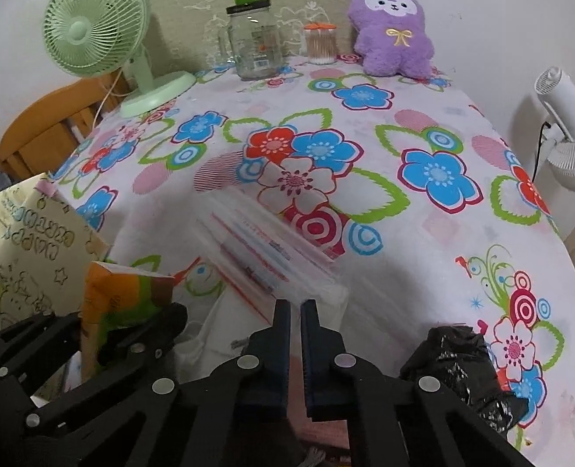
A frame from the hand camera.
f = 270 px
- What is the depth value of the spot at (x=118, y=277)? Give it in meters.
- Roughly 0.103 metres.
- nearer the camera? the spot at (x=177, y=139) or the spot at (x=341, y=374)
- The spot at (x=341, y=374), it seems.
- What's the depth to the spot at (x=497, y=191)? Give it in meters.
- About 0.190 metres.
